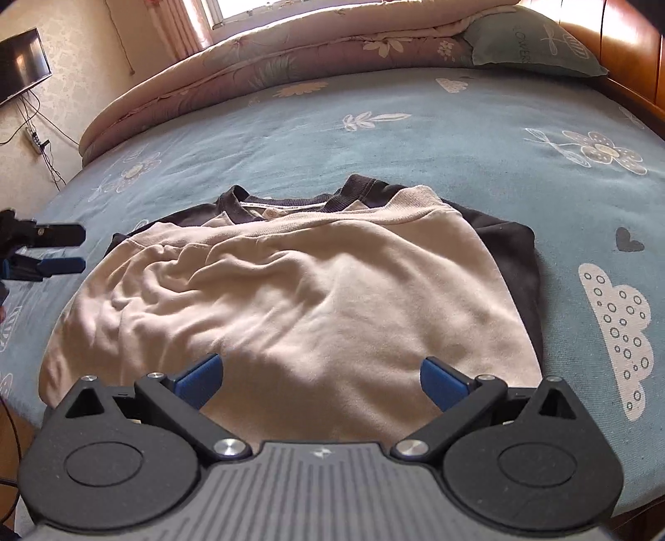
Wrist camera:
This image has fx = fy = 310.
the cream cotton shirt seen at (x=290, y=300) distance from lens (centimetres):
21.8
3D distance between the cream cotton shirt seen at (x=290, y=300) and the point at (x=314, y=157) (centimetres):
26.0
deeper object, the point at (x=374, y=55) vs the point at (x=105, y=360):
point at (x=374, y=55)
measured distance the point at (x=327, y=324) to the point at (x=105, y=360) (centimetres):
20.2
